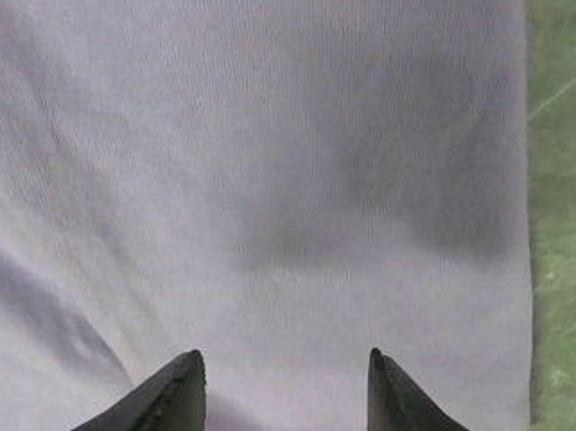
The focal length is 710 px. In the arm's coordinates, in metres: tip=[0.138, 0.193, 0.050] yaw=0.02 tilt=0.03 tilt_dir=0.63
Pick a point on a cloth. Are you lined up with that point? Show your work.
Cloth: pixel (76, 119)
Where the gripper would land: (284, 234)
Offset right in the image ≈ -0.041 m
Offset up in the image ≈ 0.039 m
Image right, in the arm's axes = (cos(yaw), sin(yaw)) = (cos(0.02), sin(0.02)) = (1.000, 0.020)
Image up, in the arm's axes = (-sin(yaw), cos(yaw)) = (-0.020, 1.000)
Move = offset right · image right + offset up · image up = -0.041 · (1.000, 0.020) + 0.039 · (-0.020, 1.000) = (-0.042, 0.038) m
New position = tip + move = (0.138, 0.193) + (-0.042, 0.038) = (0.096, 0.231) m
Length of the move = √((-0.042)² + 0.038²) = 0.057 m
Lined up (within 0.02 m)? 0.057 ≥ 0.02, so no
